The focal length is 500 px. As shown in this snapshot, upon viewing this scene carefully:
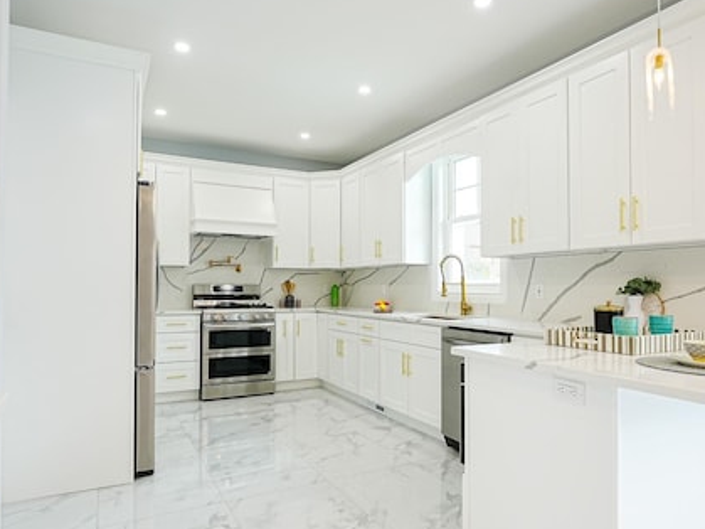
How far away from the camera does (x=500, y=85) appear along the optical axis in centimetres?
391

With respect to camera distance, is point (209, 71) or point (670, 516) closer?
point (670, 516)

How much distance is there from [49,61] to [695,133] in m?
3.35

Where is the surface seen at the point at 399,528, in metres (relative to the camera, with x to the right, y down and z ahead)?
(0.23, 1.25, 2.33)

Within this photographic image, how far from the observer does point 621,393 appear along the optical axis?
145 cm

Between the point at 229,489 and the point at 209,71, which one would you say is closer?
the point at 229,489

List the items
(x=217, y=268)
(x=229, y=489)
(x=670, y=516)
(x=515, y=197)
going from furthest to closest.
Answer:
(x=217, y=268)
(x=515, y=197)
(x=229, y=489)
(x=670, y=516)

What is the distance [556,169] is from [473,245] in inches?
52.1

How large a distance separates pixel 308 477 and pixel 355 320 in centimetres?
197

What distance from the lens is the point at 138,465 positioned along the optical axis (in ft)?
9.78

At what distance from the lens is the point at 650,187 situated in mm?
2505

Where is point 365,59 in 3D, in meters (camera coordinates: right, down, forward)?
(0.10, -1.42, 3.51)

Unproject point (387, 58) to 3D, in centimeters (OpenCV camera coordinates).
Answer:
(25, -142, 348)

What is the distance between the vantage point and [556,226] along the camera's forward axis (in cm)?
302

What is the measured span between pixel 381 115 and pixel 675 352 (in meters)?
3.35

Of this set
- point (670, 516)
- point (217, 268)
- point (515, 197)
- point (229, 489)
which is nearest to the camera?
point (670, 516)

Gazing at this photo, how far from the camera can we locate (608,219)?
2719 mm

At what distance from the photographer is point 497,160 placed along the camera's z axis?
3457mm

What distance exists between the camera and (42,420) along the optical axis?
2.72m

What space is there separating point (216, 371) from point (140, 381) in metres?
1.92

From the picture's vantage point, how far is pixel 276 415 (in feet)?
14.4

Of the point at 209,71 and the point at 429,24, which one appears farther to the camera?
the point at 209,71

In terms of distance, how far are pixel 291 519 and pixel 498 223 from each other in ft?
7.42
